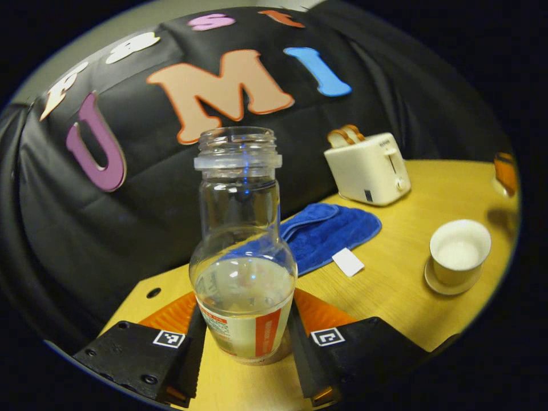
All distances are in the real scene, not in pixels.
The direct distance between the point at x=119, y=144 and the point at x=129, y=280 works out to 471 millimeters.
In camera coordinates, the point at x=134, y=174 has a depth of 357 millimeters.
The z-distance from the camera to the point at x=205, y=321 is 87 millimeters.
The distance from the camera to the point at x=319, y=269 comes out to 257 millimeters.
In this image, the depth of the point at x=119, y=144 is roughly 324 millimeters.
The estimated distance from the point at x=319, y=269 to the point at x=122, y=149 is 538 millimeters.
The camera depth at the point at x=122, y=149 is 330 millimeters.
